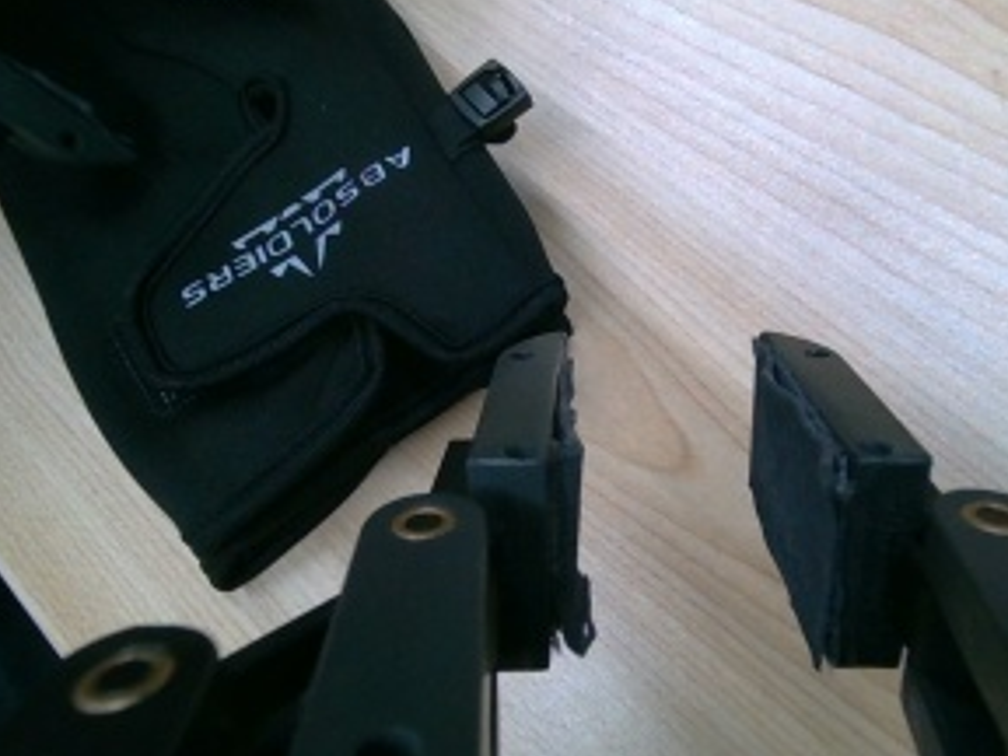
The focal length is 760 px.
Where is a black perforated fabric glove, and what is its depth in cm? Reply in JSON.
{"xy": [274, 236], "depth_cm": 15.0}
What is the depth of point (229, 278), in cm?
15.0
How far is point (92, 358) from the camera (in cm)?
15.7
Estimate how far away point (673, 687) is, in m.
0.141
